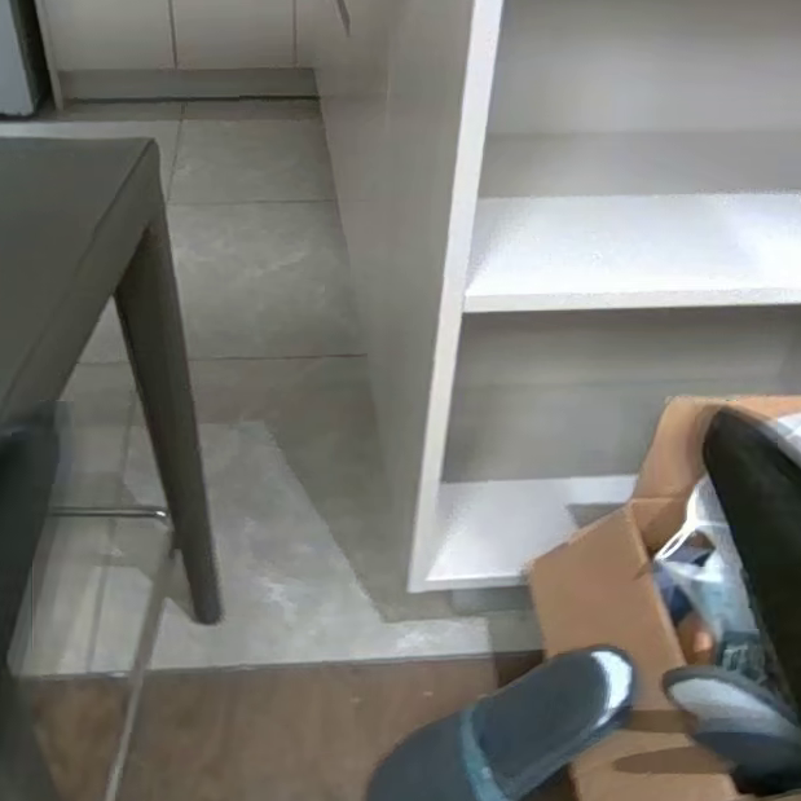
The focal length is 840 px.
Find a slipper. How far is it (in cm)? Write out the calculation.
Pixel: (498, 752)
Edge pixels: (476, 701), (526, 795)
Apparent span = √((526 − 476)² + (795 − 701)²) = 106 px
Actual span ≈ 8.9 cm
Distance from the camera = focal length × actual span ÷ apparent span = 840 × 8.9 ÷ 106 = 70.5 cm
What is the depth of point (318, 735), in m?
0.834
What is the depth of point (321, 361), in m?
1.308
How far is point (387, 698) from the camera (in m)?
0.864
